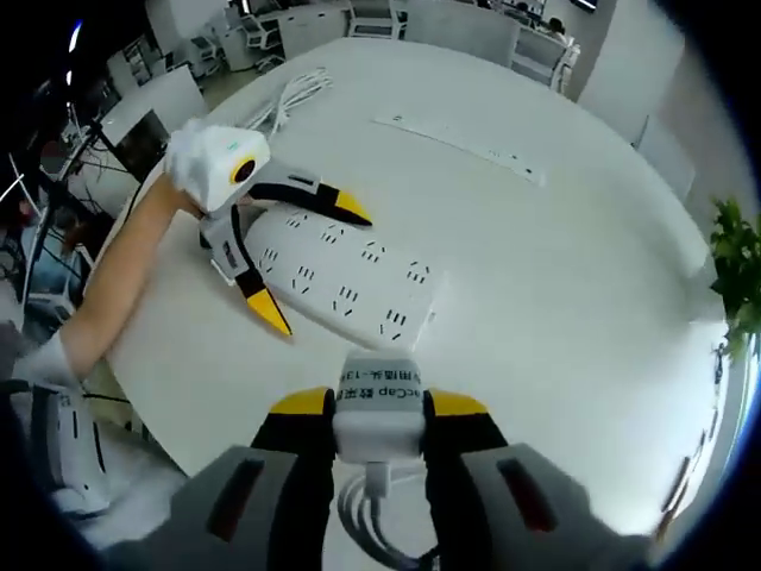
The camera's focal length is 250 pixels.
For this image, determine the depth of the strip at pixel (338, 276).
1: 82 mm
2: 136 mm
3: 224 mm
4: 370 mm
3
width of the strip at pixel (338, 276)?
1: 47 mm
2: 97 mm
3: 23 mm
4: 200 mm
2
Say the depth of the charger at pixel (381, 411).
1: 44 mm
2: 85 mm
2
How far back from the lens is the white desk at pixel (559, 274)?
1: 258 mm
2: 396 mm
1
